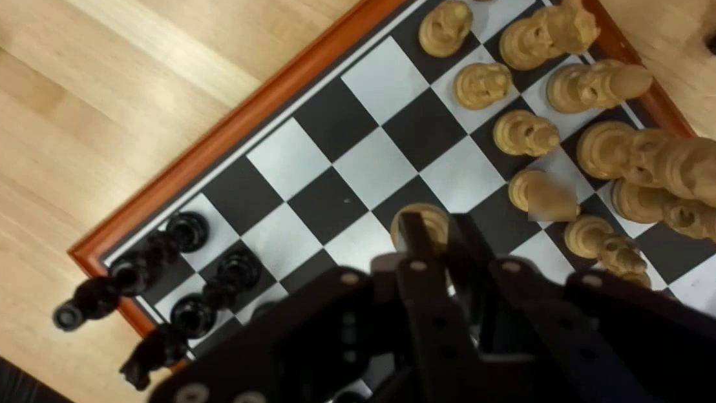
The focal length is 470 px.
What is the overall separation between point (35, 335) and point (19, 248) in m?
0.067

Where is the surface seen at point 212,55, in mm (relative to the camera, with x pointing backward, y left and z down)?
(-314, 97, -97)

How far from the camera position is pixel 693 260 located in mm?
308

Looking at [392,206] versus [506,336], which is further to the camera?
[392,206]

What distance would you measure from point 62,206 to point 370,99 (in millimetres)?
230

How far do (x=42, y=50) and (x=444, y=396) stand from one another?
35.6cm

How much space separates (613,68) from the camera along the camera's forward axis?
0.229 meters

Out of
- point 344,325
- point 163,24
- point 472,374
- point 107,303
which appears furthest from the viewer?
point 163,24

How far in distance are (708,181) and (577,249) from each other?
0.377 feet

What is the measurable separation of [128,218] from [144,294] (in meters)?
0.056

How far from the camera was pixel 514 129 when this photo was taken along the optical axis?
0.282 meters

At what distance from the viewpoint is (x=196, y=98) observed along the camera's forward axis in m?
0.318

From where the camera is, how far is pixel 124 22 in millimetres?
311

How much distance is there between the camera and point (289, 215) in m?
0.316

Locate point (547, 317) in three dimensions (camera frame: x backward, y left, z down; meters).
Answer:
(-0.099, -0.039, 0.024)

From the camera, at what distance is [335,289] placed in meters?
0.114

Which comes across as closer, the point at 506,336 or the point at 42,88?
the point at 506,336

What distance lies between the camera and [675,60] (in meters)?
0.307

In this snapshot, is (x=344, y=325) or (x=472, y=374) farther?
(x=344, y=325)

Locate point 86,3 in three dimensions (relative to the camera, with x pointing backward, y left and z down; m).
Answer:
(-0.310, 0.180, -0.131)

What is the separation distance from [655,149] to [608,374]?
183 millimetres

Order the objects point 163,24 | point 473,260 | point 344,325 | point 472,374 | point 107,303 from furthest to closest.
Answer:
point 163,24 > point 107,303 > point 473,260 > point 344,325 > point 472,374

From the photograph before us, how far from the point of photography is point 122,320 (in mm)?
349
